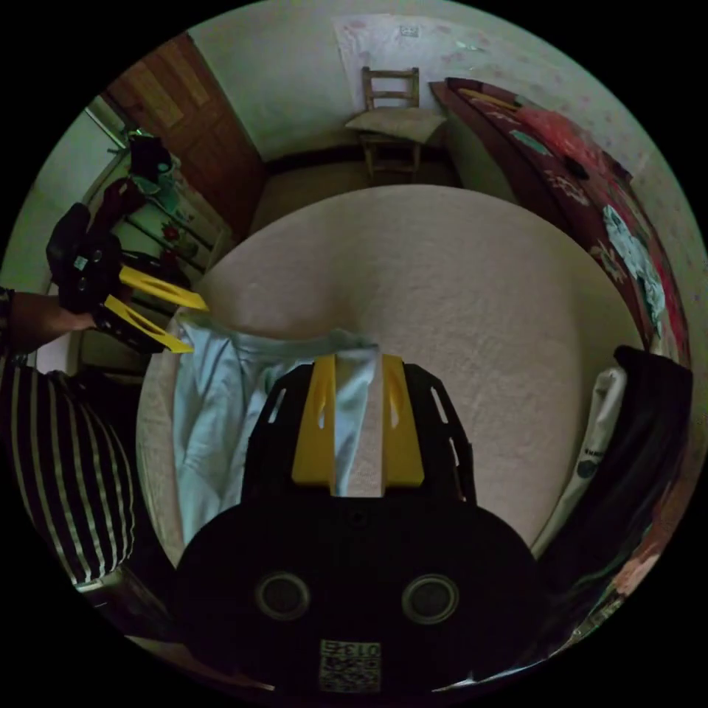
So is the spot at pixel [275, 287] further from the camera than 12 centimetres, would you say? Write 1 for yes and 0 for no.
1
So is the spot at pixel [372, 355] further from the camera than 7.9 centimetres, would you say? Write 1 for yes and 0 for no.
1
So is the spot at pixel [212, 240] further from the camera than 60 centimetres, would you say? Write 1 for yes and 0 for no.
1
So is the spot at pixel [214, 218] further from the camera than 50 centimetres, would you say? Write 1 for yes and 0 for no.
1
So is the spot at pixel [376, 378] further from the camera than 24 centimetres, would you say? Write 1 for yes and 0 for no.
0
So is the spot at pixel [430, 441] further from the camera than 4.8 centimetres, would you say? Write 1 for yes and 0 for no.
1
